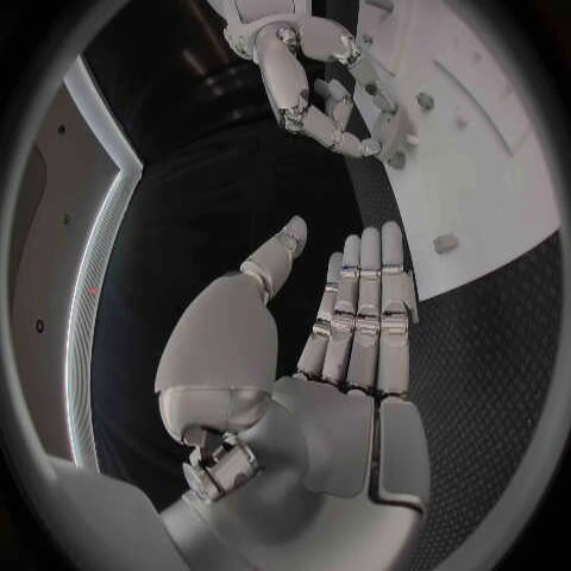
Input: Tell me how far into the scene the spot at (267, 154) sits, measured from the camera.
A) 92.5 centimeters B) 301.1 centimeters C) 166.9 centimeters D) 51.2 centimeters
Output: A) 92.5 centimeters
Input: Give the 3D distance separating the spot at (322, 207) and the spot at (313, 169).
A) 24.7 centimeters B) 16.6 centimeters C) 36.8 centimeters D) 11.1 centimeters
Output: A) 24.7 centimeters
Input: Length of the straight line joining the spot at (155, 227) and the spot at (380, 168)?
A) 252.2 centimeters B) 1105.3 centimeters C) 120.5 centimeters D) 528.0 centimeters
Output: C) 120.5 centimeters
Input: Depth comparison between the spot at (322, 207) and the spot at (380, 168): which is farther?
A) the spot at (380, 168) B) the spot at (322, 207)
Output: B) the spot at (322, 207)
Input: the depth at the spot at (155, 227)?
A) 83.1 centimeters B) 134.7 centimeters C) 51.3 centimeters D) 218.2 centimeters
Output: A) 83.1 centimeters
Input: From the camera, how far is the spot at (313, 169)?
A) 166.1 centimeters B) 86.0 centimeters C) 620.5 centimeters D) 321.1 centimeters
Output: B) 86.0 centimeters
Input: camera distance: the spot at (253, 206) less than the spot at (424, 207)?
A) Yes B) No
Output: B) No
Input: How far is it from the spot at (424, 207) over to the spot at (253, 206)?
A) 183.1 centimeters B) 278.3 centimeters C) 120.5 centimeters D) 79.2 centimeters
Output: D) 79.2 centimeters
